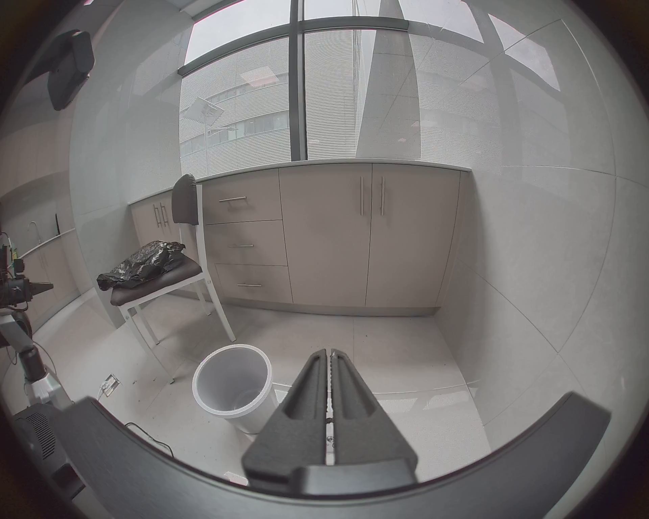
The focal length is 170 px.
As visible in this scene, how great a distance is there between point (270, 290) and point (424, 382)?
2.726 feet

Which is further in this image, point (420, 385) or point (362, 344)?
point (362, 344)

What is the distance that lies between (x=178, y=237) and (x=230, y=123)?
90.5 cm

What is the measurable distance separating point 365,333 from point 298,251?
522mm

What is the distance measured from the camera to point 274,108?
3.018 ft

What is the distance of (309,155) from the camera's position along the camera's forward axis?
1052 millimetres

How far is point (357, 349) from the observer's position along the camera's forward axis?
740 mm

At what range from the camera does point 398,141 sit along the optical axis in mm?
922

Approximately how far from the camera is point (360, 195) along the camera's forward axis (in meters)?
0.650

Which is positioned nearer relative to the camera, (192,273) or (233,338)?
(192,273)

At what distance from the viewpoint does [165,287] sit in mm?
490

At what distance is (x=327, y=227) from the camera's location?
0.719 metres

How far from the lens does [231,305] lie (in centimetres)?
105.1

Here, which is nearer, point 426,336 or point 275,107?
point 426,336

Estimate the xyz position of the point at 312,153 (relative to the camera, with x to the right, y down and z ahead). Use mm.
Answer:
(-78, -698, 1043)

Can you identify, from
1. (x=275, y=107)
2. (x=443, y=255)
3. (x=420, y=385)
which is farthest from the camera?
(x=275, y=107)

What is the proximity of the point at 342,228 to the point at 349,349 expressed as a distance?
1.786ft

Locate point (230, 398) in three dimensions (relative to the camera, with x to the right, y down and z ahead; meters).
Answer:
(-0.332, 0.492, 0.470)

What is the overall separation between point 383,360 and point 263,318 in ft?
2.226

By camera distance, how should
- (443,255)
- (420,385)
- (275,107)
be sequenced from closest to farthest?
(420,385) < (443,255) < (275,107)

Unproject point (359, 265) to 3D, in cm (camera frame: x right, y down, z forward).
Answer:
(15.2, 2.6, 76.3)

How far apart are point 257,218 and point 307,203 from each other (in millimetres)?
241

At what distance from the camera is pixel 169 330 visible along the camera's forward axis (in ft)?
2.589
